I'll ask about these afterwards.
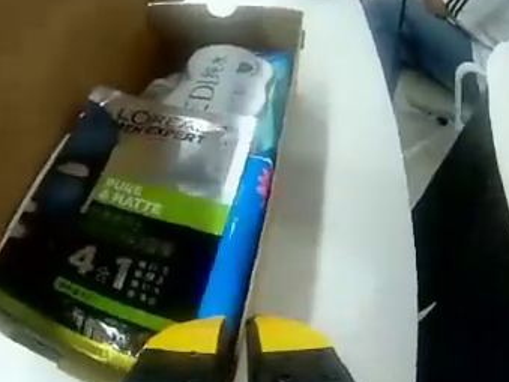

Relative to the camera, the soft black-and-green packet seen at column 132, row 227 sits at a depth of 0.15 metres.
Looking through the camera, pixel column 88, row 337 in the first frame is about 0.12 metres away.
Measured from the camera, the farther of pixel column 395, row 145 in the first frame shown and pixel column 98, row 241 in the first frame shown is pixel column 395, row 145 in the first frame shown.
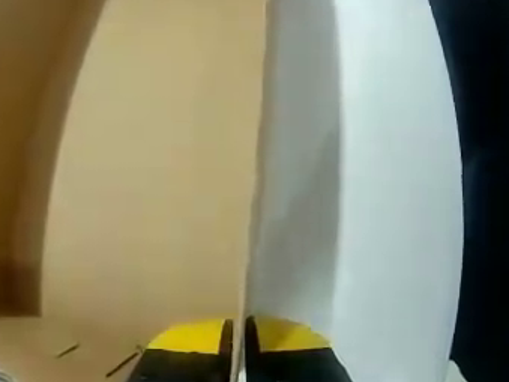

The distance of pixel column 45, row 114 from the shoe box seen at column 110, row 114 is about 0.05 metres.
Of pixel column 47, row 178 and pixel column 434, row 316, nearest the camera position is pixel column 434, row 316.
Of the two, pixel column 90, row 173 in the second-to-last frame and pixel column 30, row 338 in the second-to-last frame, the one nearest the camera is pixel column 30, row 338 in the second-to-last frame.
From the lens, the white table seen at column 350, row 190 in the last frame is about 0.15 metres away.
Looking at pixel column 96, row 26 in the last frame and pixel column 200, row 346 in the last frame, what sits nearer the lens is pixel column 200, row 346 in the last frame.
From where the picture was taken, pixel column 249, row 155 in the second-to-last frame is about 0.18 metres away.
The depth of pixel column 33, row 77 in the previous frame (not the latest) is 0.15 metres.
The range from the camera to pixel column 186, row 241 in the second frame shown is 0.15 metres.
